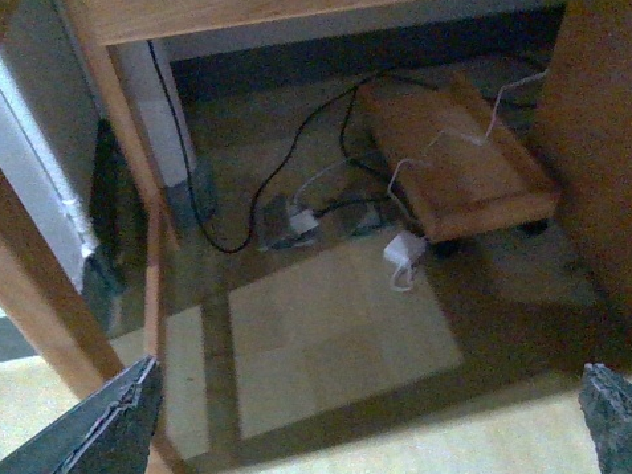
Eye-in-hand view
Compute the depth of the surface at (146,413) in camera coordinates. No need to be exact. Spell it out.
four inches
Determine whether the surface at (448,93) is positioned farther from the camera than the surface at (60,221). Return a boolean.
true
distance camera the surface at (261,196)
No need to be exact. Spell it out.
forty-four inches
